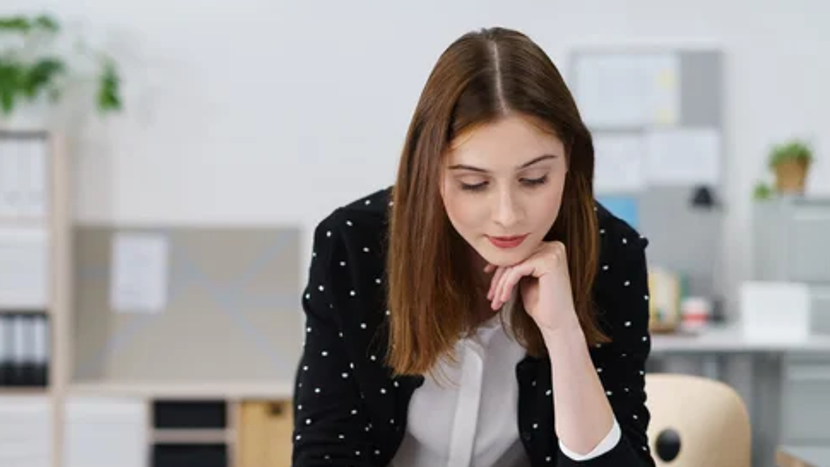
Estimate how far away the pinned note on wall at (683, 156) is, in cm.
479.7
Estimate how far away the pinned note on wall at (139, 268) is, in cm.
487.1
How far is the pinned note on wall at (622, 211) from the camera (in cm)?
484.8
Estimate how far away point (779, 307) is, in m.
4.184
